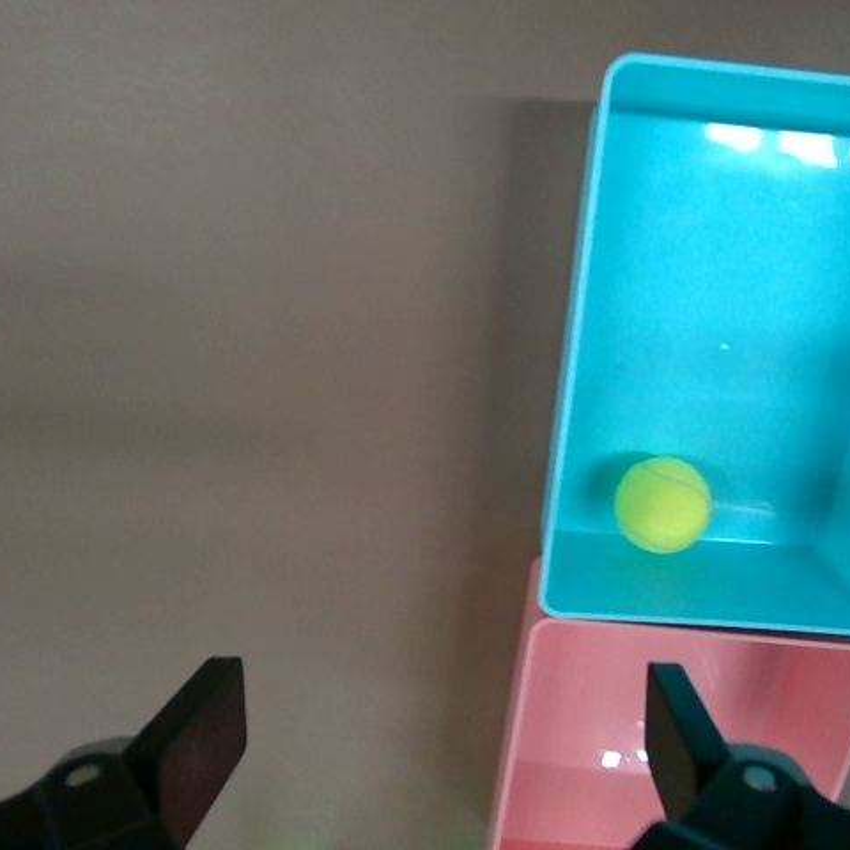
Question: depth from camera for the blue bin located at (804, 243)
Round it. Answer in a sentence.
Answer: From where the picture was taken, the blue bin located at (804, 243) is about 46 centimetres away.

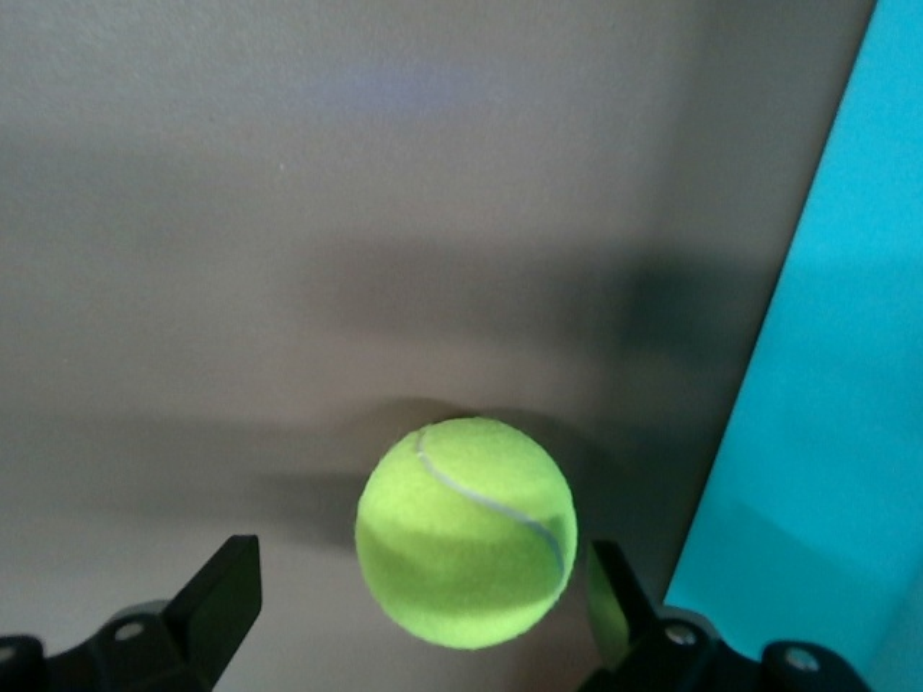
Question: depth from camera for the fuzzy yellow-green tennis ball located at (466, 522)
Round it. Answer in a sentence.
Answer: From where the picture was taken, the fuzzy yellow-green tennis ball located at (466, 522) is about 15 centimetres away.

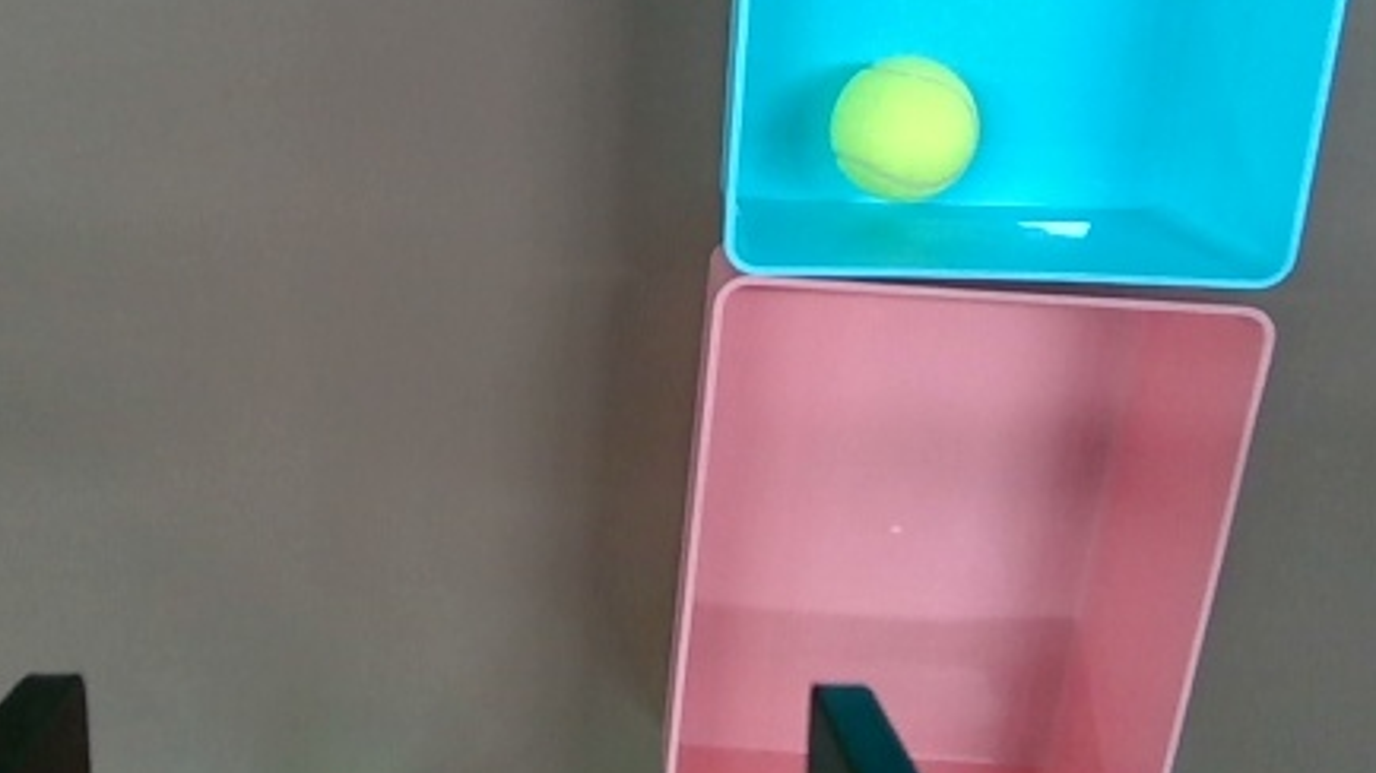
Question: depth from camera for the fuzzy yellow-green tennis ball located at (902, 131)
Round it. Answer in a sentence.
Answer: From where the picture was taken, the fuzzy yellow-green tennis ball located at (902, 131) is about 54 centimetres away.

